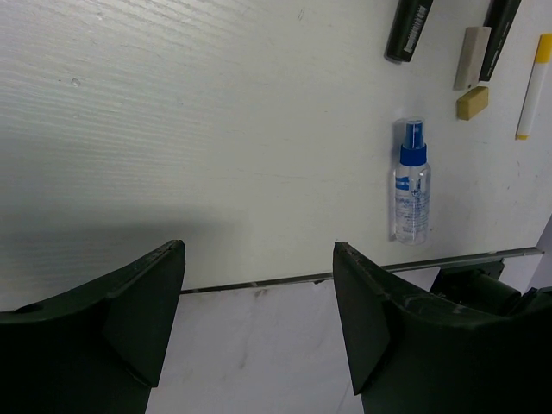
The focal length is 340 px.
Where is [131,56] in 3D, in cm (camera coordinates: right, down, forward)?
(-7.3, -8.2, 17.8)

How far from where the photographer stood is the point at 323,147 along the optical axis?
0.890ft

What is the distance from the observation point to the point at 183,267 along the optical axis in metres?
0.15

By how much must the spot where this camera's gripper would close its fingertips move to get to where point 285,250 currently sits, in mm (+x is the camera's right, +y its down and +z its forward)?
(19, 18, 142)

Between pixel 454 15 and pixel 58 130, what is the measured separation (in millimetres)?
324

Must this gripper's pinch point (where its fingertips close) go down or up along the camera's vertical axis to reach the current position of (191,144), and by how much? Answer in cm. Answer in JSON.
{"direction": "up", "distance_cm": 5.8}

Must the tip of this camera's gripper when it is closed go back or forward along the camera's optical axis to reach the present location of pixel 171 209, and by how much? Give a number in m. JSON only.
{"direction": "forward", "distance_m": 0.073}

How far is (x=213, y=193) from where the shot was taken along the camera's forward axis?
0.23 m

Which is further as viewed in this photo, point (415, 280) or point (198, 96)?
point (415, 280)

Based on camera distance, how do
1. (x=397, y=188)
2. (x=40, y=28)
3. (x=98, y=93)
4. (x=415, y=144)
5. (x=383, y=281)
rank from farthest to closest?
1. (x=397, y=188)
2. (x=415, y=144)
3. (x=98, y=93)
4. (x=40, y=28)
5. (x=383, y=281)

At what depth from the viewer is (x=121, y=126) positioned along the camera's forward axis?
0.19 metres

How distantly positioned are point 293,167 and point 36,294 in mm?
188

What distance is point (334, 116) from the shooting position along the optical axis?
265mm

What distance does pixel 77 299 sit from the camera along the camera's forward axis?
8.2cm

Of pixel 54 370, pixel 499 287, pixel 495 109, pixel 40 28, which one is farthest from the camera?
pixel 499 287

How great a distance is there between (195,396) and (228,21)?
0.972ft

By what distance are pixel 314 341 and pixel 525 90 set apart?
0.39 metres

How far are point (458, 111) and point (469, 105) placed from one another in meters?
0.01

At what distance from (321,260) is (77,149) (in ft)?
0.73

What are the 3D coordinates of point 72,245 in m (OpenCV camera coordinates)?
(-0.116, 0.021, 0.198)

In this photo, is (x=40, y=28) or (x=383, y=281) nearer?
(x=383, y=281)

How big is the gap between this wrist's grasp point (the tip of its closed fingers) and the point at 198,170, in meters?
0.09

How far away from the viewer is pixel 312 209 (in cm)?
29.0

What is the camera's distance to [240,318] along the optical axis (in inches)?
11.42

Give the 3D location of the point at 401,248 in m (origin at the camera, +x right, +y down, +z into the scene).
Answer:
(0.152, 0.044, 0.389)

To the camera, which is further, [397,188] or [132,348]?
[397,188]

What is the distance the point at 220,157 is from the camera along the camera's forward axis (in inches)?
8.94
